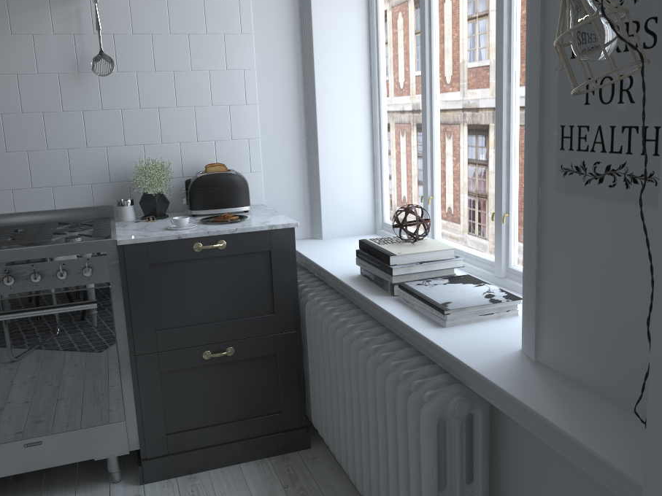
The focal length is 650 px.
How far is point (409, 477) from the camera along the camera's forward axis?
1890 millimetres

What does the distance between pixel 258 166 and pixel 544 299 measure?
1.95m

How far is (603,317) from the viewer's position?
141 centimetres

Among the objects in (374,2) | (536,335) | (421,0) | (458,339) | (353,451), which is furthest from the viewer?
(374,2)

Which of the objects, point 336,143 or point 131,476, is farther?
point 336,143

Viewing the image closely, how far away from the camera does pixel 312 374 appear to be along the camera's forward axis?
283 centimetres

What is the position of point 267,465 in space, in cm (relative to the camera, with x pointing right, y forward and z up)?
(-27, 280, -94)

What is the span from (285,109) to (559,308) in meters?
2.04

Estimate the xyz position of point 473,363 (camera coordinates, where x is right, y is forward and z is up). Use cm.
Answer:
(36, 165, -30)

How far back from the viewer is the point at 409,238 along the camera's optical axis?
2.50 meters

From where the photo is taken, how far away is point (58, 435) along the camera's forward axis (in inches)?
101

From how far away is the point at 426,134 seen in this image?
2768mm

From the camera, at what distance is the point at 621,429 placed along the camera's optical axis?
1.29m

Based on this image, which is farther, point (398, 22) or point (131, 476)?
point (398, 22)

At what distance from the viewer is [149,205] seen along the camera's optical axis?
2935mm

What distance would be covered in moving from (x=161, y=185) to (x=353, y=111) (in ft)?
3.37

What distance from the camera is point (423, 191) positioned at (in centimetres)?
285

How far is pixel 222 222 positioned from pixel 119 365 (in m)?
0.72

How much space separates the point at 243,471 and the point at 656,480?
2.08m

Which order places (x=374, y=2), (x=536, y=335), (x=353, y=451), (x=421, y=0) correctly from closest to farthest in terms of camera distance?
(x=536, y=335)
(x=353, y=451)
(x=421, y=0)
(x=374, y=2)

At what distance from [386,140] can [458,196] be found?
748mm

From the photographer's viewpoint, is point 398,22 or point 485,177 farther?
point 398,22

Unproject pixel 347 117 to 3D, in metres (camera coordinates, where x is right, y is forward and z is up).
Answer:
(0.08, 3.26, 0.66)
